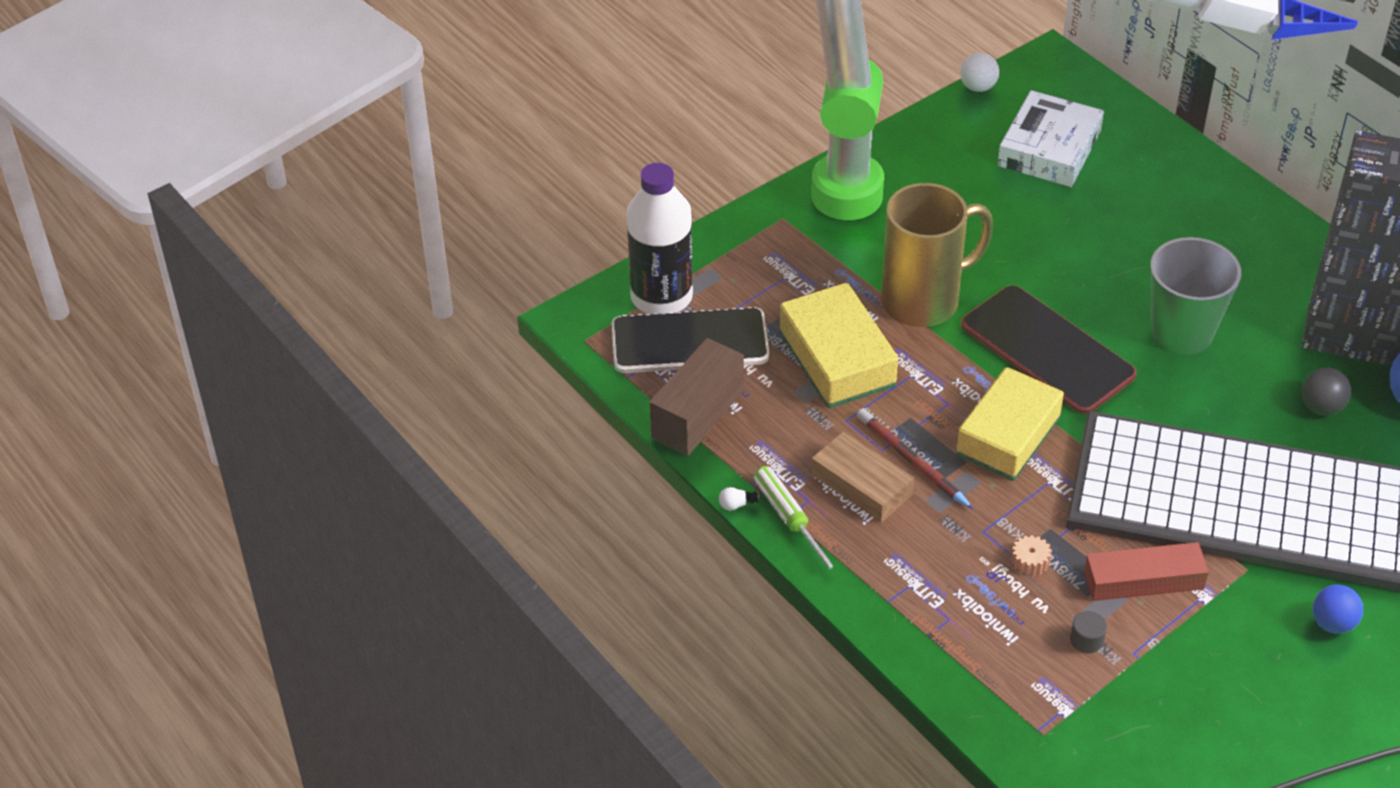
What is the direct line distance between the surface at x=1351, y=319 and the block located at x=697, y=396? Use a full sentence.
From the surface at x=1351, y=319 to the block located at x=697, y=396 it is 60 cm.
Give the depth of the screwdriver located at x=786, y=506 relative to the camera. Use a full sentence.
The screwdriver located at x=786, y=506 is at a depth of 192 cm.
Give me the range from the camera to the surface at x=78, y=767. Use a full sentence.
The surface at x=78, y=767 has a depth from the camera of 261 cm.
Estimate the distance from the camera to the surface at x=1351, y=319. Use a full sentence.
The distance from the camera to the surface at x=1351, y=319 comes out to 202 cm.
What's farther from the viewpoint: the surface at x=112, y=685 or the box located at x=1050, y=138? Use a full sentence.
As for the surface at x=112, y=685 and the box located at x=1050, y=138, the farther away is the surface at x=112, y=685.
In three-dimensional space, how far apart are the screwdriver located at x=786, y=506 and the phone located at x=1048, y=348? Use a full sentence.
As the crow flies, the screwdriver located at x=786, y=506 to the phone located at x=1048, y=348 is 32 cm.
